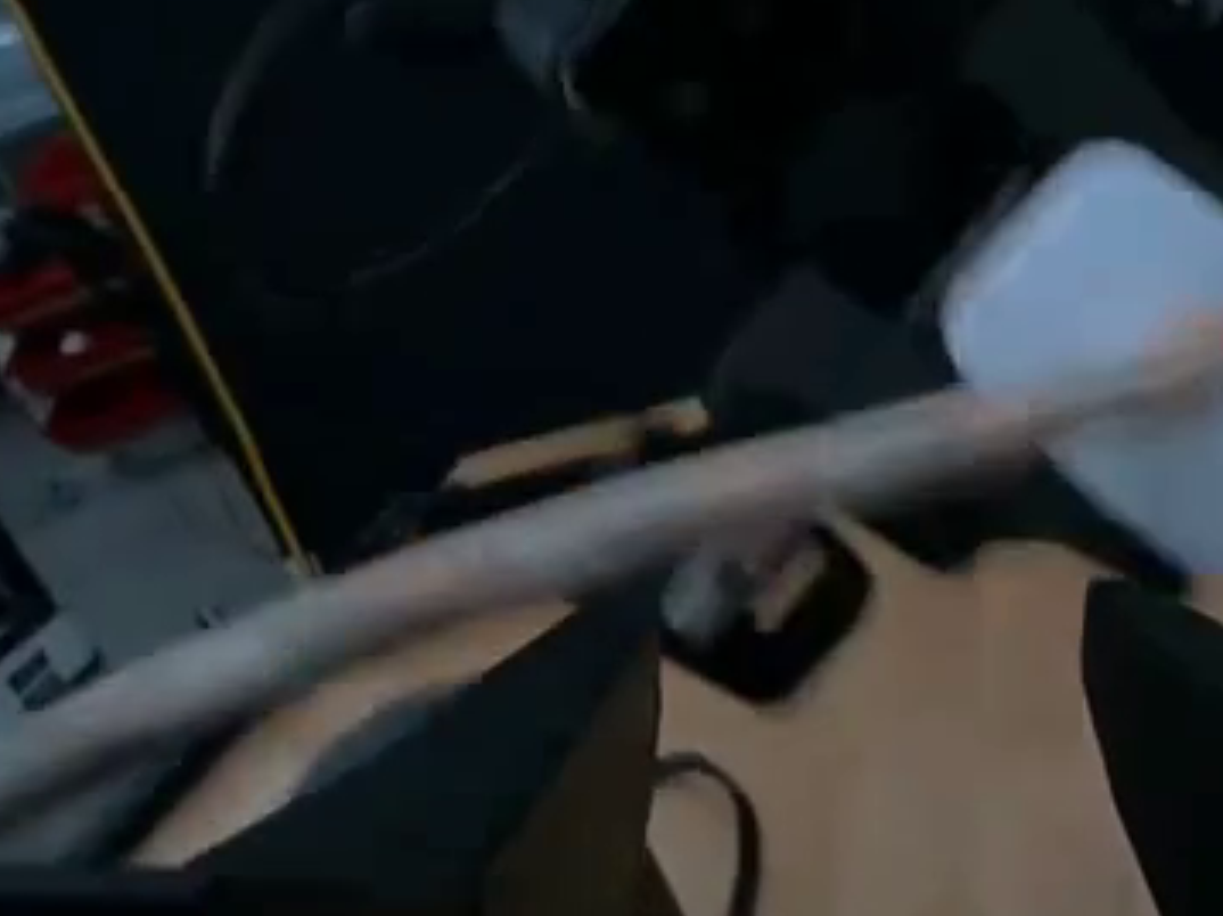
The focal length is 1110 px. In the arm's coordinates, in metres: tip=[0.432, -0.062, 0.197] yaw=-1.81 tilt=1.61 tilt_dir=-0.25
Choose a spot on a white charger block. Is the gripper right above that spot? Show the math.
White charger block: at (1122, 254)
Spot straight below the gripper: (865, 628)
Gap right in the picture ≈ 0.034 m
Gap up in the picture ≈ 0.008 m
Picture right, in the arm's axes = (cos(yaw), sin(yaw)) = (cos(-1.81), sin(-1.81)) = (-0.237, -0.972)
Picture up, in the arm's axes = (-sin(yaw), cos(yaw)) = (0.972, -0.237)
Move = gap right × picture right + gap up × picture up = 0.034 × (-0.237, -0.972) + 0.008 × (0.972, -0.237) = (0.000, -0.035) m
Target = tip + move = (0.432, -0.062) + (0.000, -0.035) = (0.432, -0.097) m
Length of the move = √(0.000² + (-0.035)²) = 0.035 m
Lined up (within 0.02 m)? 0.035 ≥ 0.02, so no
